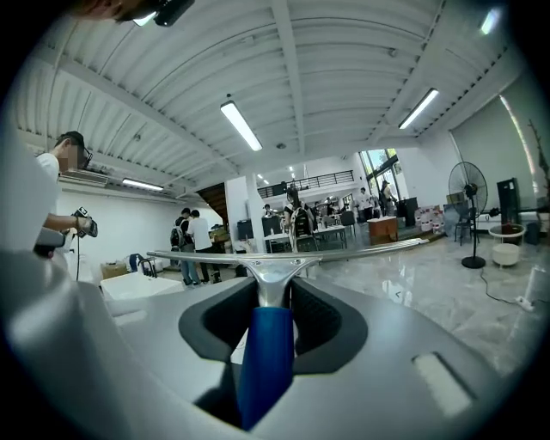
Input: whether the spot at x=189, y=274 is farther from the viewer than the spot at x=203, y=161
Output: no
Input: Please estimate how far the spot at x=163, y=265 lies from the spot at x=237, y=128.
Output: 4.84 m
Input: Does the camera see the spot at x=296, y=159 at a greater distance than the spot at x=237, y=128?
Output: yes
